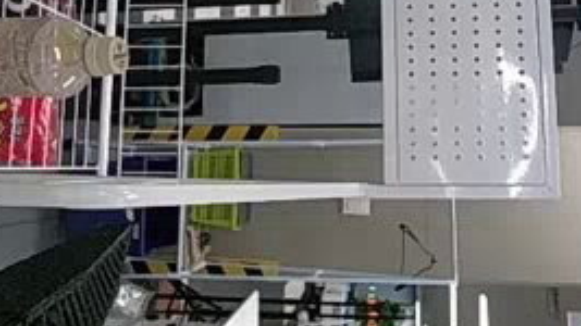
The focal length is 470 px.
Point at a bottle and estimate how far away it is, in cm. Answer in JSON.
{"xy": [14, 57], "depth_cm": 34.8}
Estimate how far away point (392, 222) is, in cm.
212.1
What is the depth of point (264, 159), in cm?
226.3
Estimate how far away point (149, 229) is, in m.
1.894
